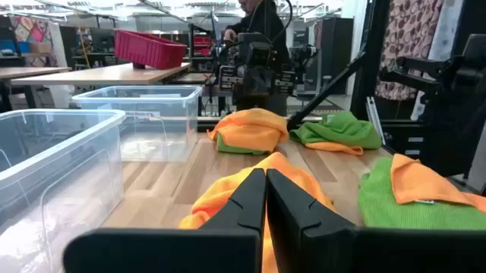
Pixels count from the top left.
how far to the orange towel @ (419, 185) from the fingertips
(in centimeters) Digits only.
36.2
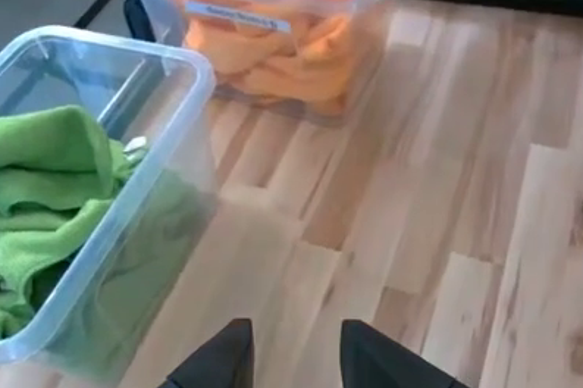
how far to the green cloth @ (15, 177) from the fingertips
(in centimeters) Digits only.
28.4
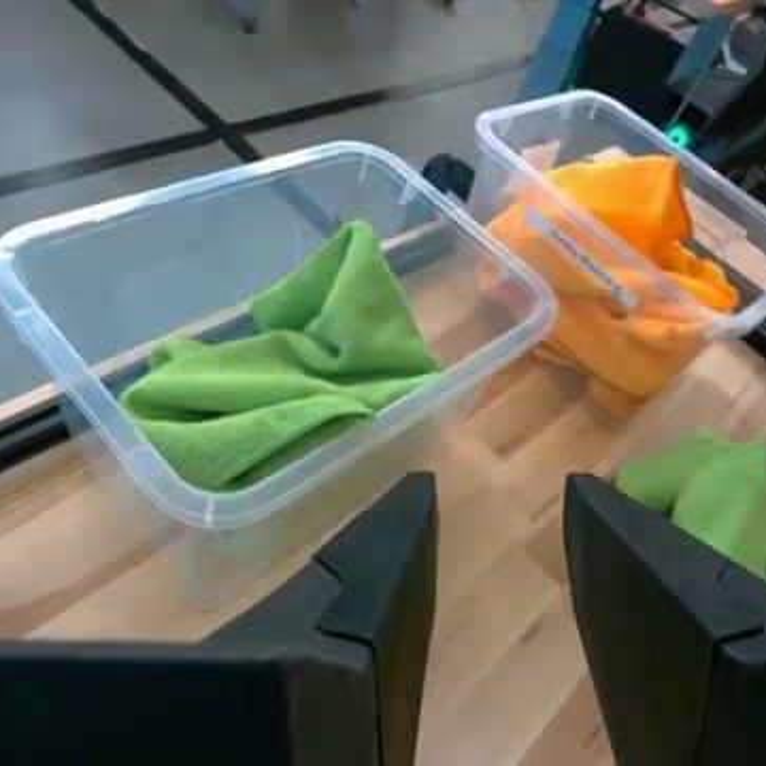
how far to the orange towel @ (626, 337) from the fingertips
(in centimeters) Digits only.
42.8
